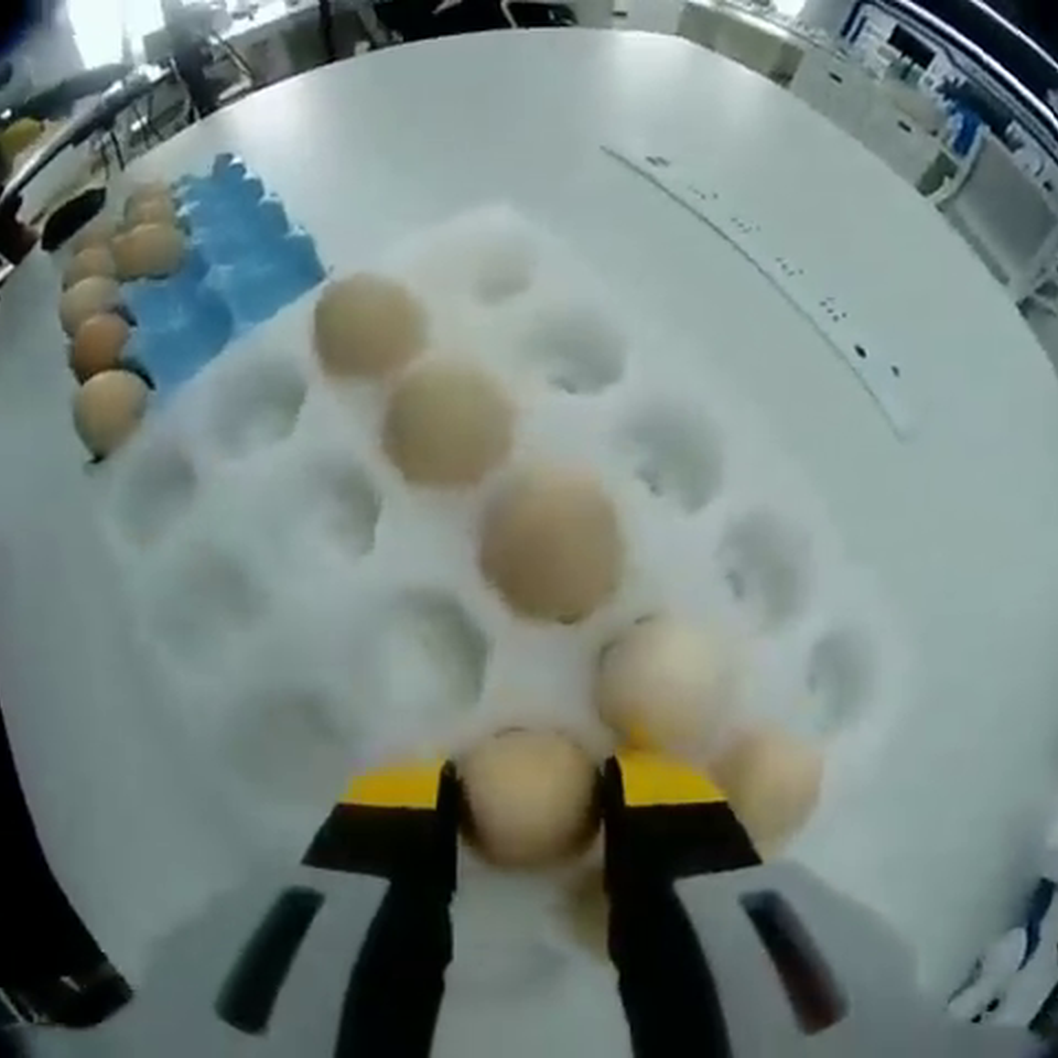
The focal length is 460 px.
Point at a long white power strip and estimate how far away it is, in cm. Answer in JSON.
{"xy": [880, 373], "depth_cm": 21.8}
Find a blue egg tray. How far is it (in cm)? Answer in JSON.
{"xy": [252, 258], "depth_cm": 17.0}
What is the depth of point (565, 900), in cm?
11.7
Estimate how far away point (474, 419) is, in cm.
13.2
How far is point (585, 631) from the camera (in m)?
0.130
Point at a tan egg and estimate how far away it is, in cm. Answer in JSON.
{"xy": [552, 534], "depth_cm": 12.2}
